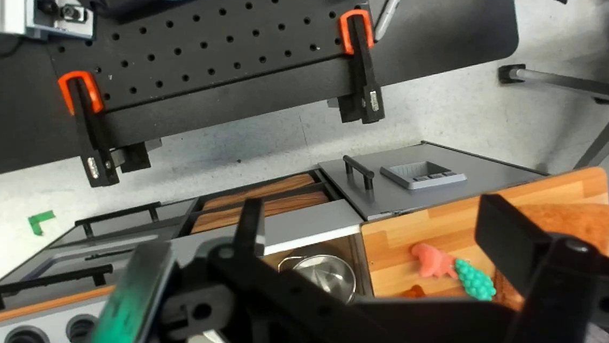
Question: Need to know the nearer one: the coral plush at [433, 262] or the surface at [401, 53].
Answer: the surface at [401, 53]

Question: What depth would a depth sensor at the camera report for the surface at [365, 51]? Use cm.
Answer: 36.7cm

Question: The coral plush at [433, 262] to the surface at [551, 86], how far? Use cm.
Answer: 82.2cm

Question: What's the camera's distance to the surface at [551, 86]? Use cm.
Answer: 109.8cm

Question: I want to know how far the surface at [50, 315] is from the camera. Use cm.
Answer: 55.3cm

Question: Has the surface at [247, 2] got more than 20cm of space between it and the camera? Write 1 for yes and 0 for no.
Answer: 1

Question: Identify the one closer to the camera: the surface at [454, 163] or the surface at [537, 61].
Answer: the surface at [454, 163]

